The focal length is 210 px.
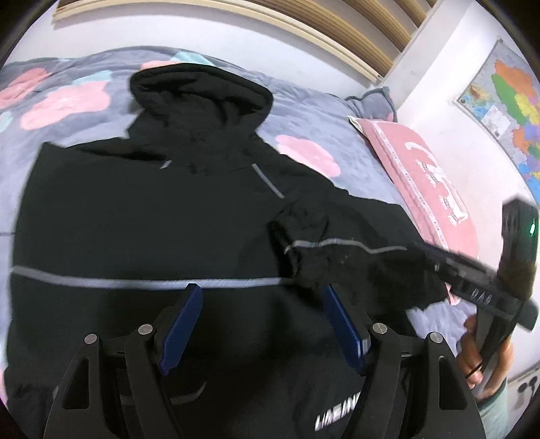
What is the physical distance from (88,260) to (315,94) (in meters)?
0.82

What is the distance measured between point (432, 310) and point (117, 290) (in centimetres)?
51.5

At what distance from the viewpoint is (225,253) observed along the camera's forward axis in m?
0.20

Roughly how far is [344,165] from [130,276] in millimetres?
497

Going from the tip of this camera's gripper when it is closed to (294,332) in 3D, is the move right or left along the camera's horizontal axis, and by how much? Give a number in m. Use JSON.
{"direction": "right", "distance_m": 0.025}

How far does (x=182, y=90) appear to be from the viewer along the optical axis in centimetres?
31.1

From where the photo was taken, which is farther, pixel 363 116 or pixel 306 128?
pixel 363 116

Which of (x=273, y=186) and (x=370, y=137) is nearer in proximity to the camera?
(x=273, y=186)

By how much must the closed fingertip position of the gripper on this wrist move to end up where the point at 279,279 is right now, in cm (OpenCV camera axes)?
(1.2, 1.5, 7.2)

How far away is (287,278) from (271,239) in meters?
0.05

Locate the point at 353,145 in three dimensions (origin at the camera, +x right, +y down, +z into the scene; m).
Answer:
(0.281, -0.272, 0.601)

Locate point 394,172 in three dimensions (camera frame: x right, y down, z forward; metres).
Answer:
(0.420, -0.188, 0.580)

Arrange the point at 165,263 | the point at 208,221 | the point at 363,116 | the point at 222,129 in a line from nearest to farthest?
1. the point at 165,263
2. the point at 208,221
3. the point at 222,129
4. the point at 363,116

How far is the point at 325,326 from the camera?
185 mm

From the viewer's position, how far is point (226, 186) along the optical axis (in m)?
0.25

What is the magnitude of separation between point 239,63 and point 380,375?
0.86 metres

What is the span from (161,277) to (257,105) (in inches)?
13.90

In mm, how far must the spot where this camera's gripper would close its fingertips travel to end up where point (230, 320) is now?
61

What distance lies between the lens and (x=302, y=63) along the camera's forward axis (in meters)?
0.63

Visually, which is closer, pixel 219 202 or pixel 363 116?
pixel 219 202

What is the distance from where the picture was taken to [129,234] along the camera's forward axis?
168 mm

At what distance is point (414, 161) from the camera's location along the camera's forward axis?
552mm

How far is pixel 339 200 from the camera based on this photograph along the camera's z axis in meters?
0.33

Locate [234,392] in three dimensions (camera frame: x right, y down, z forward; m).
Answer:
(-0.025, 0.129, 0.127)

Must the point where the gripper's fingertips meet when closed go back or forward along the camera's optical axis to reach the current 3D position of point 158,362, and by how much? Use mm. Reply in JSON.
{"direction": "back", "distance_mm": 76}

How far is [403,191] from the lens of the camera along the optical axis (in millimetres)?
551

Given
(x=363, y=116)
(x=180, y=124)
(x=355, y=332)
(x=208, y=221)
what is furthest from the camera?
(x=363, y=116)
